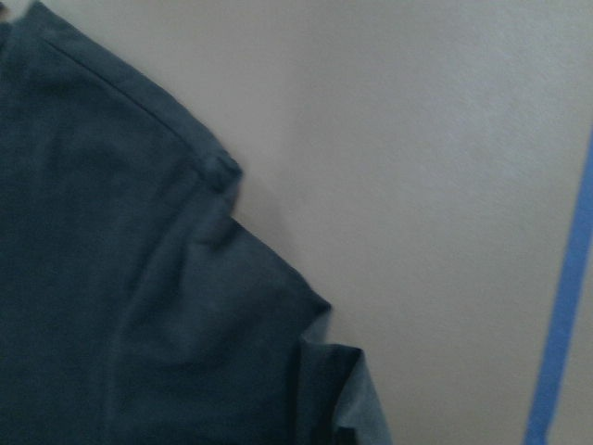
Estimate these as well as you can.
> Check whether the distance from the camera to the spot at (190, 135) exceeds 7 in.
yes
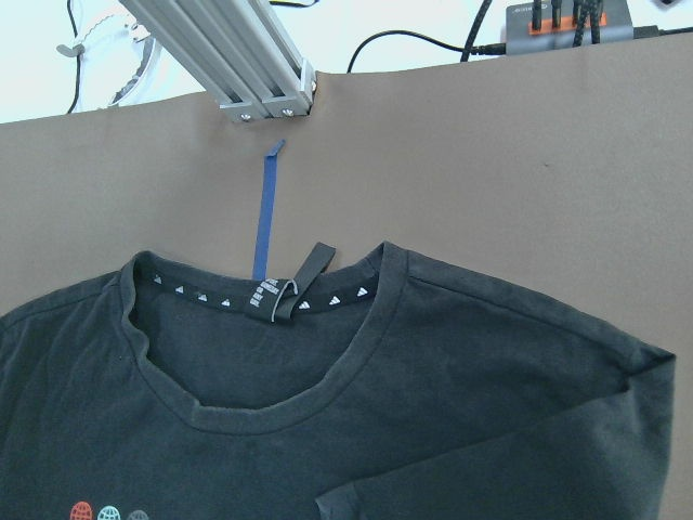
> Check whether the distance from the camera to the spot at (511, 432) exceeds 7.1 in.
yes
